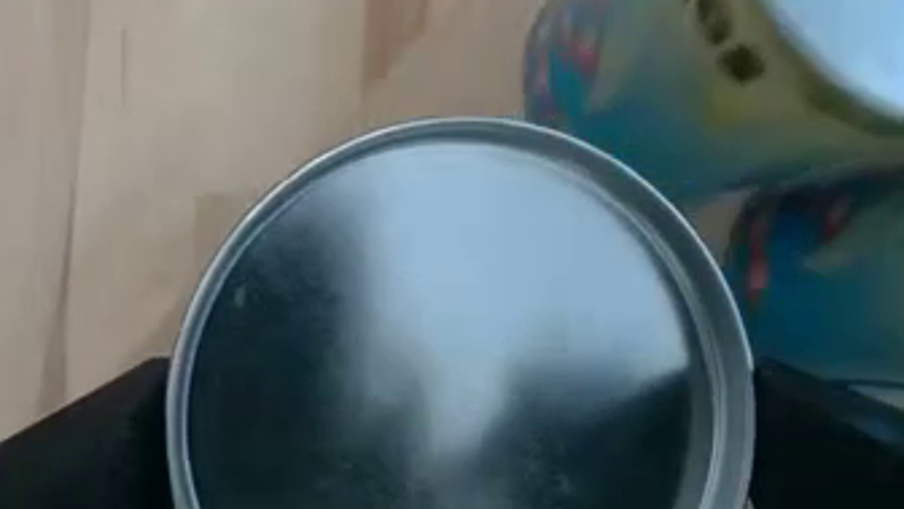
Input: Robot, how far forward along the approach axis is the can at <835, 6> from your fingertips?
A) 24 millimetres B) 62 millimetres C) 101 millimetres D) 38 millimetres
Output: D) 38 millimetres
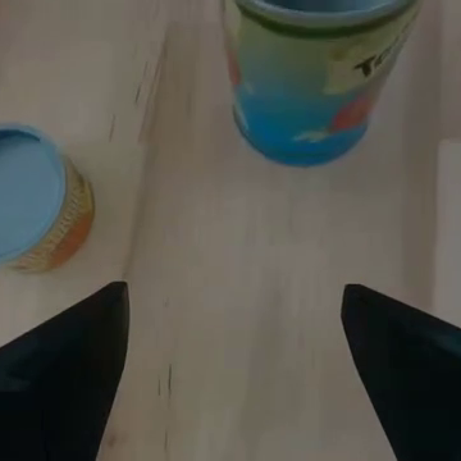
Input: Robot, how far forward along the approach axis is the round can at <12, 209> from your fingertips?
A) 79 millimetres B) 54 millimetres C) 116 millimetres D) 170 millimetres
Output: A) 79 millimetres
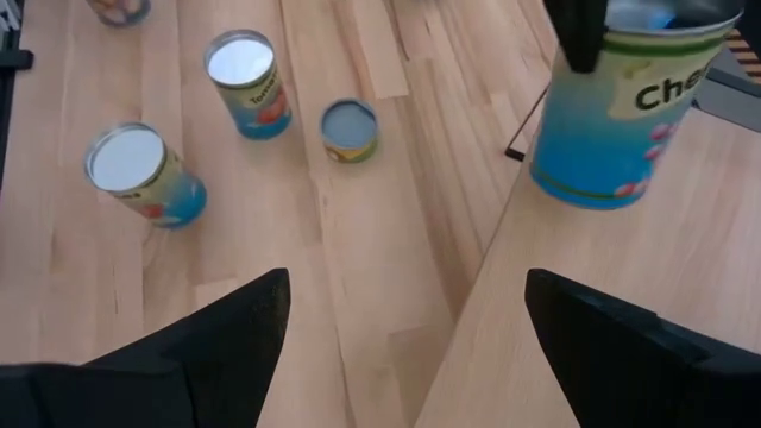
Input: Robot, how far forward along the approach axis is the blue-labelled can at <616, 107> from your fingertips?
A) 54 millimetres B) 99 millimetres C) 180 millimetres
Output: B) 99 millimetres
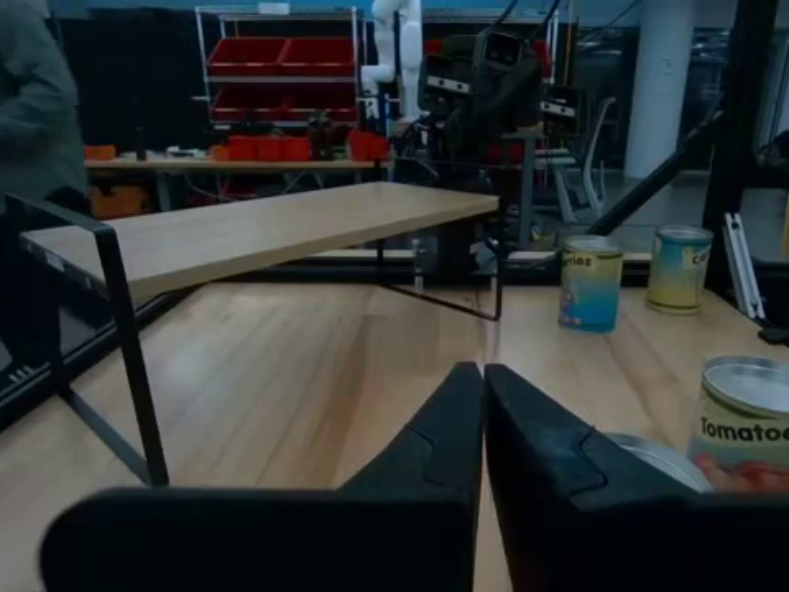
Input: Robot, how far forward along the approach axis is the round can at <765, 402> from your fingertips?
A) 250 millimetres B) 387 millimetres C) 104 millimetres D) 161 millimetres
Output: D) 161 millimetres
